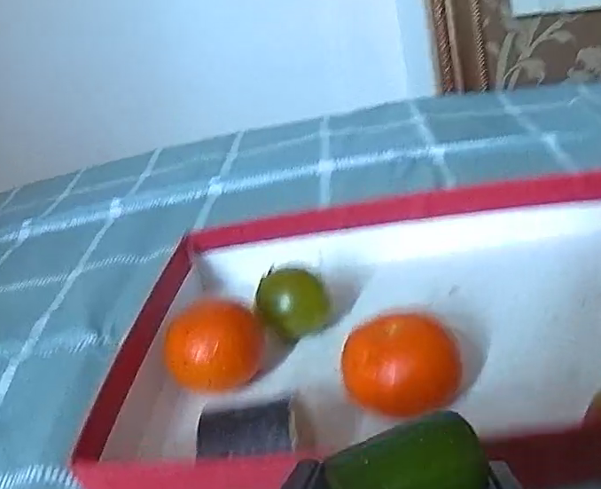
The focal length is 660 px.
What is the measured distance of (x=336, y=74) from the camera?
37.08 inches

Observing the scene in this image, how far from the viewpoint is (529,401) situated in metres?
0.237

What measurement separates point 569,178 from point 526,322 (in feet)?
0.339

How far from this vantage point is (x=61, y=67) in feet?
2.820

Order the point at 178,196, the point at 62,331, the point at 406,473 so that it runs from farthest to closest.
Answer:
the point at 178,196 → the point at 62,331 → the point at 406,473

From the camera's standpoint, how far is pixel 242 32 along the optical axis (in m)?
0.896

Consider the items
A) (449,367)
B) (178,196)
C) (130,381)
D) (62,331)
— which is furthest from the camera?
(178,196)

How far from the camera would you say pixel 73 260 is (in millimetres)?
476

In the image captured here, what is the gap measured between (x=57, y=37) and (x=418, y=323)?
0.782 meters

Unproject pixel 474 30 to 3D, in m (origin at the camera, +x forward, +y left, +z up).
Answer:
(0.862, -0.232, 0.301)

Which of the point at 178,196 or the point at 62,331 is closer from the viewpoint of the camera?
the point at 62,331

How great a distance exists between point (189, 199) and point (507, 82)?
57.1cm

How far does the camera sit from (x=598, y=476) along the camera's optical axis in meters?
0.188

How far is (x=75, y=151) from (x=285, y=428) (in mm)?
794

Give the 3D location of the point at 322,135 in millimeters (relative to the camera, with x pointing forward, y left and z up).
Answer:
(621, -19, 103)

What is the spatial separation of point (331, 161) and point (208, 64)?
0.438 metres

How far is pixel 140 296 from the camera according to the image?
1.282 ft

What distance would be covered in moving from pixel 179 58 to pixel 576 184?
0.677m

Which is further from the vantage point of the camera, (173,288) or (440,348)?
(173,288)

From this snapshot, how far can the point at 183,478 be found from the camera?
0.659ft

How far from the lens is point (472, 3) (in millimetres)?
848

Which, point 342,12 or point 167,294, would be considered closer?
point 167,294

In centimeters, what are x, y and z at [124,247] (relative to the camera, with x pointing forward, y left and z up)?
(47.2, 12.9, 0.0)
